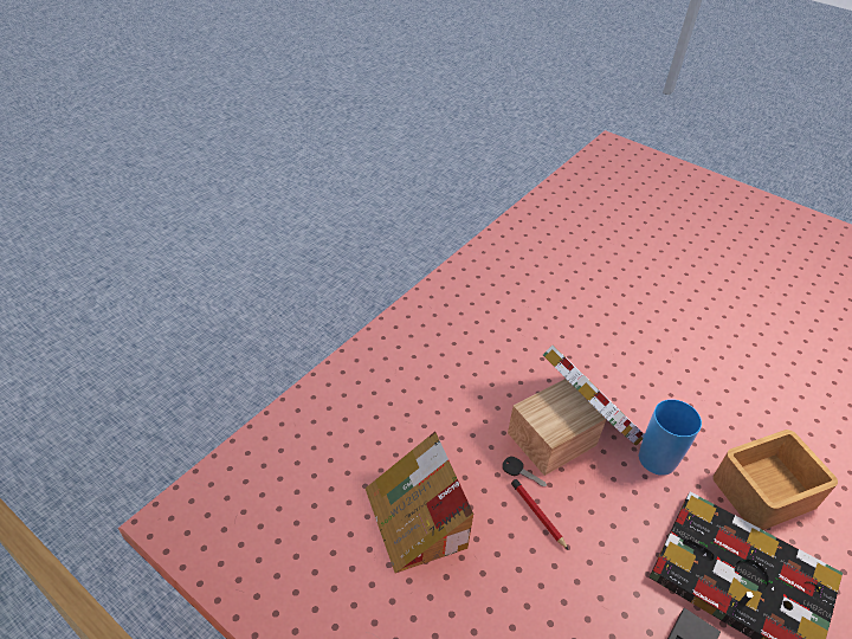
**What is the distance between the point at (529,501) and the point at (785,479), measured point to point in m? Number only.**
0.32

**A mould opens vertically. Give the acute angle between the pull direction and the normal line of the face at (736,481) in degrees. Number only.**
90

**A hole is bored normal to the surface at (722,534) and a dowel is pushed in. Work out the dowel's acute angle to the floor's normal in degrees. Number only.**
0

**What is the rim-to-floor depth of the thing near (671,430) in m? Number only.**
0.08

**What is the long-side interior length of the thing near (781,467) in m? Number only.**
0.09

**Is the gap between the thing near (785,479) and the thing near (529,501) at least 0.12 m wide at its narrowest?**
Yes.

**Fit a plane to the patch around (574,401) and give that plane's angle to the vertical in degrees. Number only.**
90

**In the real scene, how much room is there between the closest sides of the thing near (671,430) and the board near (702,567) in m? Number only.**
0.03

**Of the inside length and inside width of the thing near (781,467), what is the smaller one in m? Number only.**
0.07

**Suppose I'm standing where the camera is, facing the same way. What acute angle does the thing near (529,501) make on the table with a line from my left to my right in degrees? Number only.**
58

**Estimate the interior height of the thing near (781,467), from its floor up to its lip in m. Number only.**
0.04

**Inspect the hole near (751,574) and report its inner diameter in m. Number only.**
0.04

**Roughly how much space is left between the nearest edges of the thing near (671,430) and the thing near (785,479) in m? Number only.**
0.04

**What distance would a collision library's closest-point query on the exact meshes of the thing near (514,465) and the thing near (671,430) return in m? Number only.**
0.13

